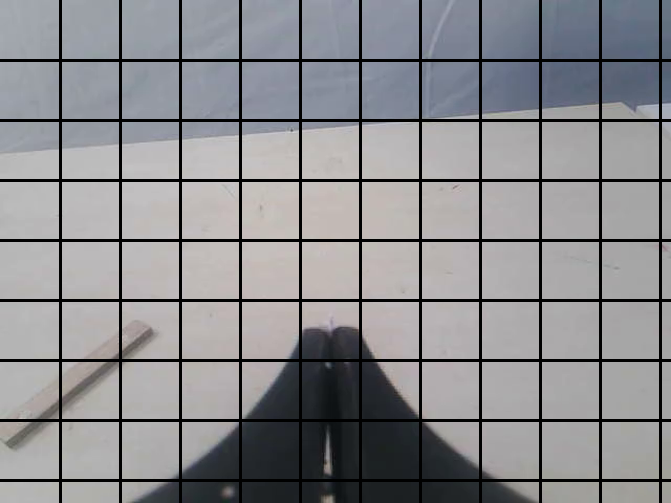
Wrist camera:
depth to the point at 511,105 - 0.796 m.
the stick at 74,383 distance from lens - 0.350 m.
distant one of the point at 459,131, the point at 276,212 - The point at 459,131.
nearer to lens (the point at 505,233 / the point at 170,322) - The point at 170,322.
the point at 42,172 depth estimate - 0.633 m.
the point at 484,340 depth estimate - 0.359 m.
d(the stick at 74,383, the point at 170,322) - 0.075 m.
